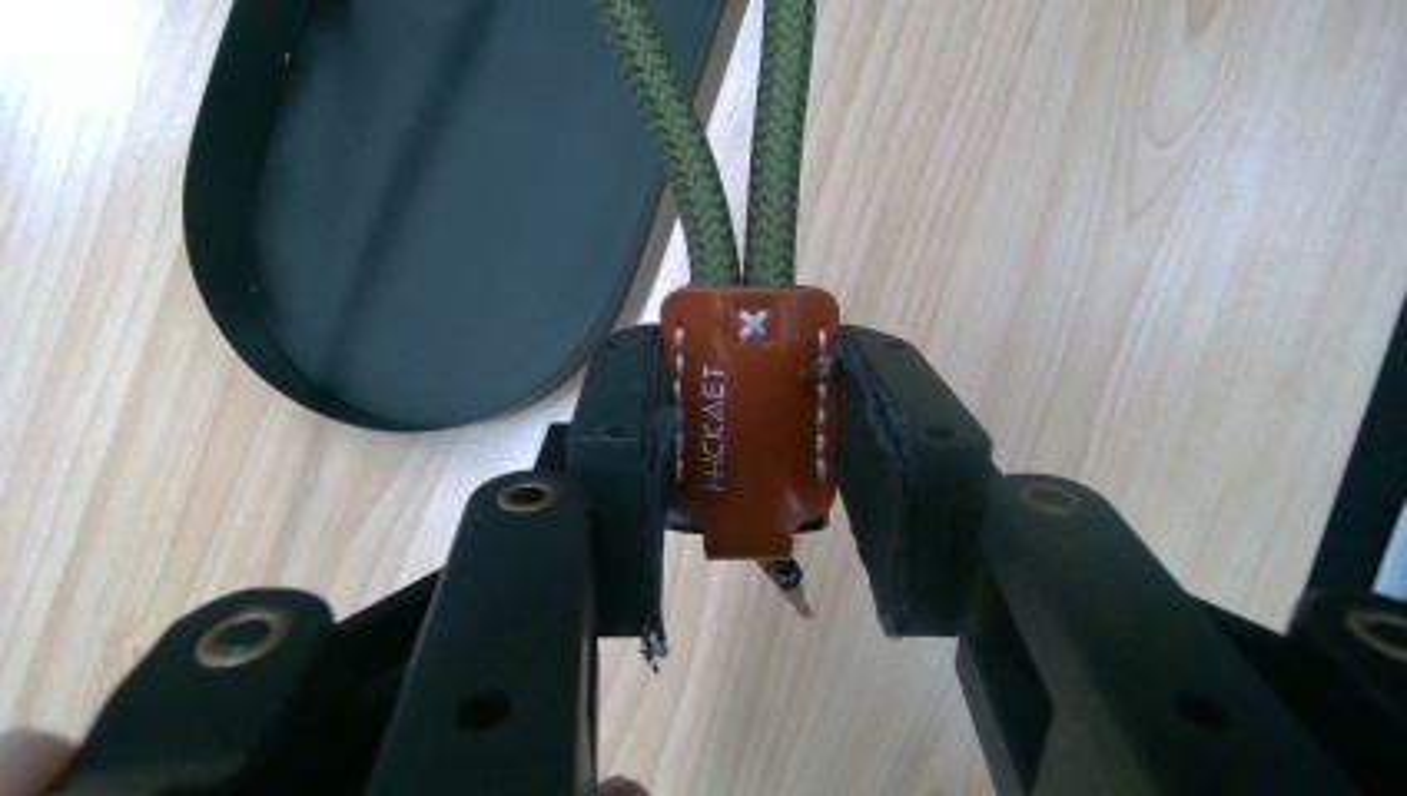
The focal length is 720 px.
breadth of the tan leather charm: 0.02 meters
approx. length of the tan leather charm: 0.04 meters
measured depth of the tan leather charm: 0.10 meters
